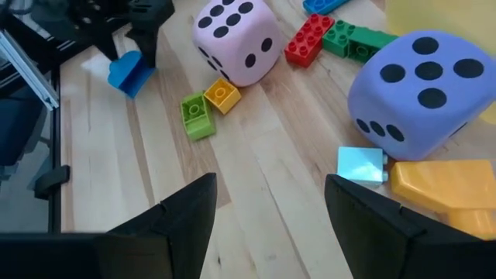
Any idea how wide the yellow block at x=222, y=95 is in inches? 1.5
Camera-to-pink die at x=236, y=33 range in inches? 10.3
Of the purple die at x=422, y=90 and the yellow block at x=222, y=95, which is a longer way from the camera? yellow block
